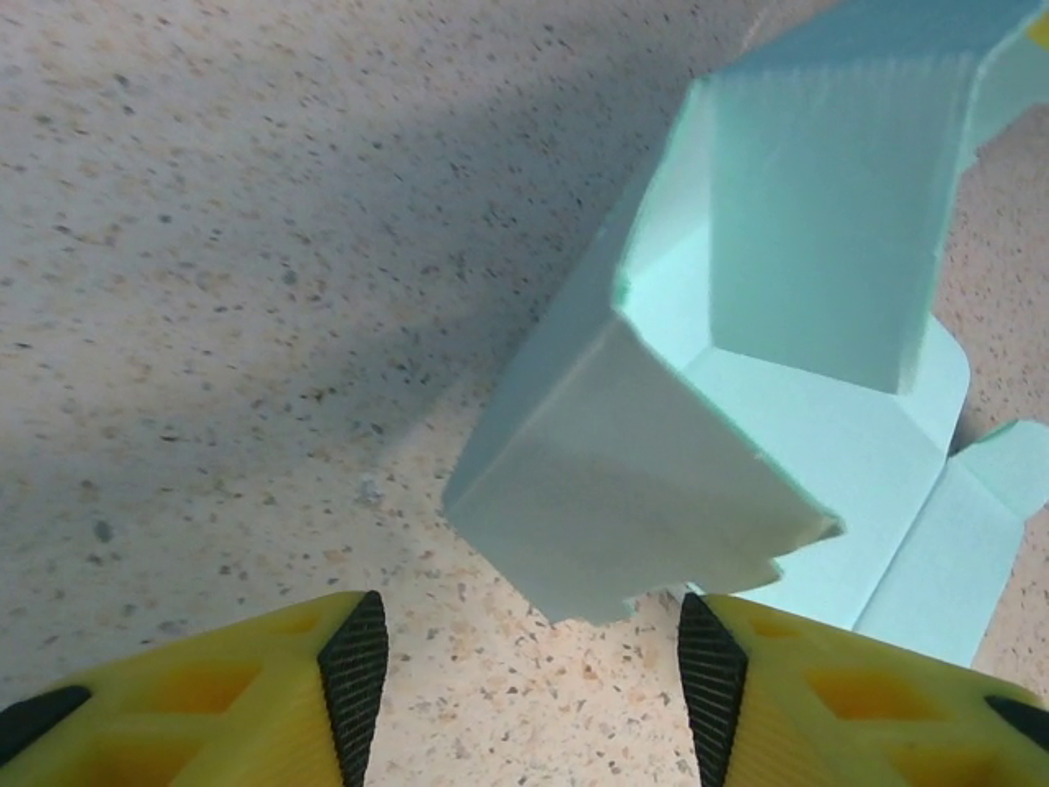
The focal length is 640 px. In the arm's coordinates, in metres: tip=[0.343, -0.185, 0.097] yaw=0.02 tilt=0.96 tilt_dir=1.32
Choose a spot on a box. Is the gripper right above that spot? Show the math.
Box: at (656, 443)
Where the gripper would land: (417, 654)
Gap right in the picture: about 0.008 m
Gap up in the picture: about 0.022 m
Picture right, in the arm's axes = (cos(yaw), sin(yaw)) = (cos(0.02), sin(0.02)) = (1.000, 0.020)
Picture up, in the arm's axes = (-sin(yaw), cos(yaw)) = (-0.020, 1.000)
Move = gap right * picture right + gap up * picture up = 0.008 * (1.000, 0.020) + 0.022 * (-0.020, 1.000) = (0.008, 0.022) m
Goal = tip + move = (0.343, -0.185) + (0.008, 0.022) = (0.351, -0.163) m
Length of the move = sqrt(0.008^2 + 0.022^2) = 0.023 m
Lined up (within 0.02 m)? 0.023 >= 0.02, so no
